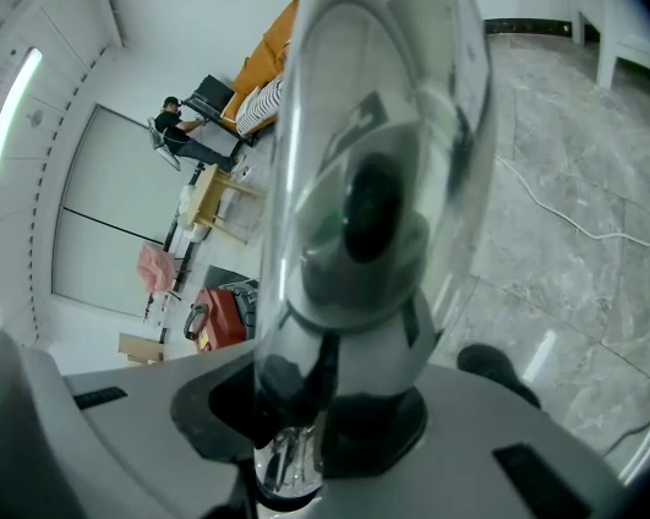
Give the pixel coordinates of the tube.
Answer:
(354, 182)

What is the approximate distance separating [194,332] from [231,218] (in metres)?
1.616

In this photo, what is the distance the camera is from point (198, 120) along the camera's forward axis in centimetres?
178.3

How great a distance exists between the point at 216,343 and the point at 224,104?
2.885m

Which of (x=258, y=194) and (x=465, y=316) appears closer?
(x=465, y=316)

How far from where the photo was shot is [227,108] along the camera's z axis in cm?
157.9

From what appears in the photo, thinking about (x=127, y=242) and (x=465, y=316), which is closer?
(x=465, y=316)

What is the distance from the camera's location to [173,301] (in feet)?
9.021

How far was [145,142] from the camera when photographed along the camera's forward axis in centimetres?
178.2

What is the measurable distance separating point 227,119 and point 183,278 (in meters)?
2.776

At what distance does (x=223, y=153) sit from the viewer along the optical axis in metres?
2.483

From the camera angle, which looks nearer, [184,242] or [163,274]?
[163,274]

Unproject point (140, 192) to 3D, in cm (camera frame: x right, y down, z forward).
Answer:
(-299.0, -108.2, 203.5)

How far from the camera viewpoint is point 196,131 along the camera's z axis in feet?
6.663

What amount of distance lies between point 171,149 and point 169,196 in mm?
948

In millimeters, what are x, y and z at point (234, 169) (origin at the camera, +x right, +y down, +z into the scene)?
(-1318, -1341, 2356)

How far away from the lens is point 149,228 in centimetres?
235.3

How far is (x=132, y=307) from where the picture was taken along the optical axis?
2.514 meters
